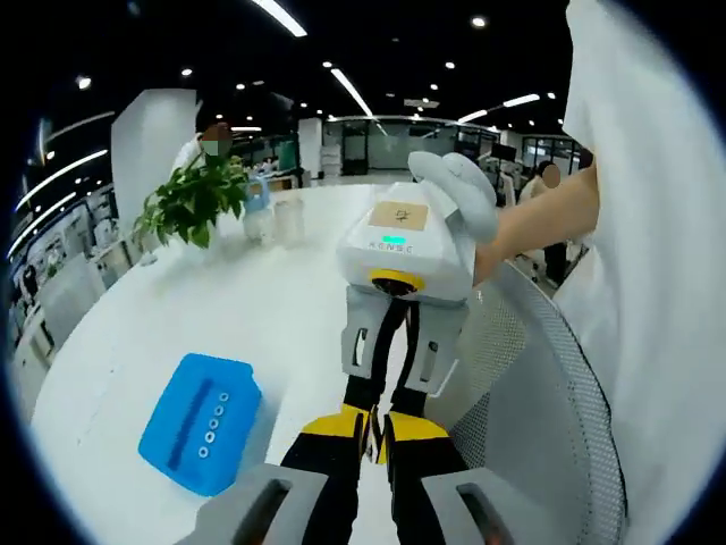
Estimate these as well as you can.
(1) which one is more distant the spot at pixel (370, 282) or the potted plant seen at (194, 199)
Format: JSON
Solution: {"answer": "potted plant seen at (194, 199)"}
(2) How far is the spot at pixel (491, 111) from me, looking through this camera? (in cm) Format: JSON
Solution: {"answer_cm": 384.0}
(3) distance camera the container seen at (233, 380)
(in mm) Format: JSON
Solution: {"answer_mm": 268}
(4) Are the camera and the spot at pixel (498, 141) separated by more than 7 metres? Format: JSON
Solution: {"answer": false}
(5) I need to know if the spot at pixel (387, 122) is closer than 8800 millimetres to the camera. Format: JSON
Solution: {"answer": true}
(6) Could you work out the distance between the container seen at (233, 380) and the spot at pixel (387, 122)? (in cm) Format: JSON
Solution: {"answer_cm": 613.3}
